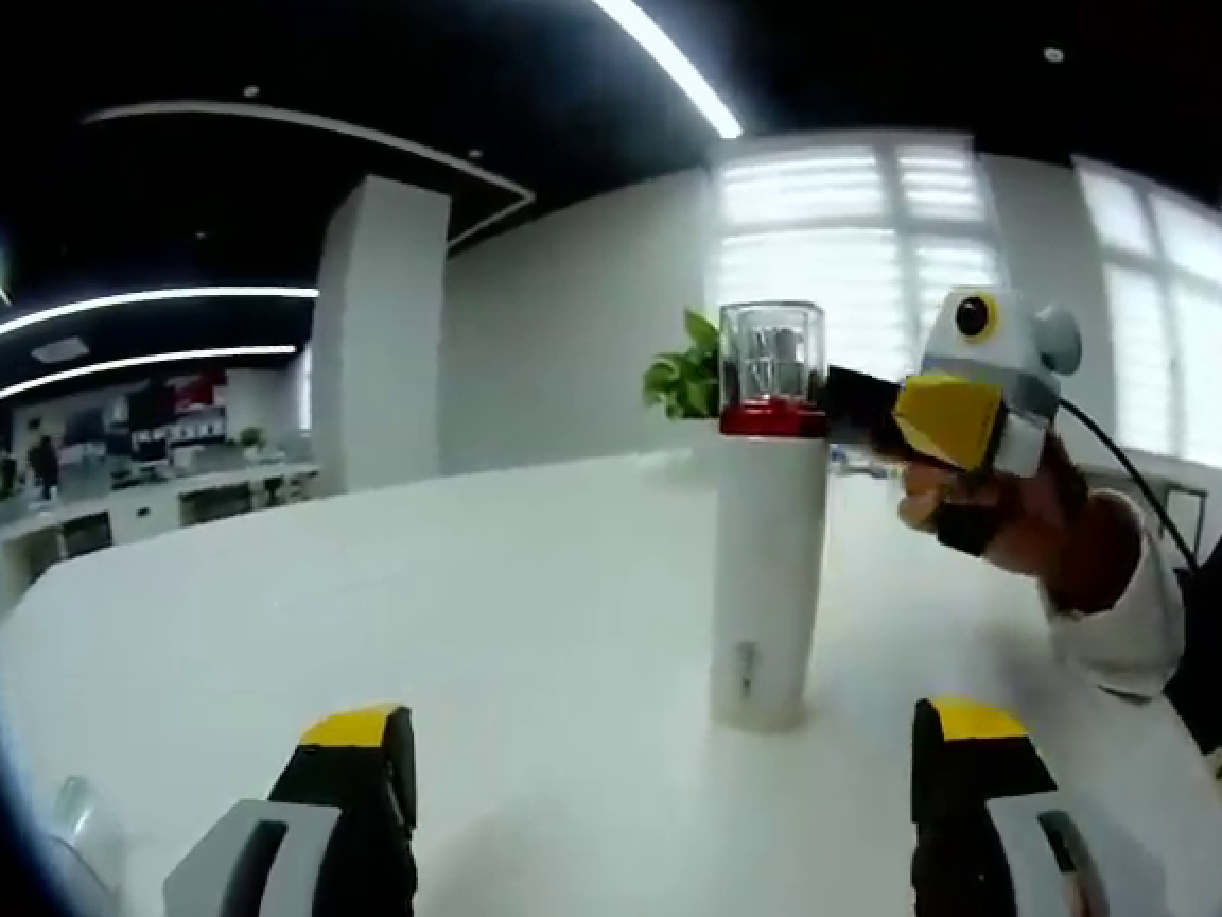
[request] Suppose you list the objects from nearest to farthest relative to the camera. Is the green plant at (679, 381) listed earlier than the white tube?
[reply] no
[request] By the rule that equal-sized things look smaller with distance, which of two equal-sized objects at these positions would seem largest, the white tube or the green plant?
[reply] the white tube
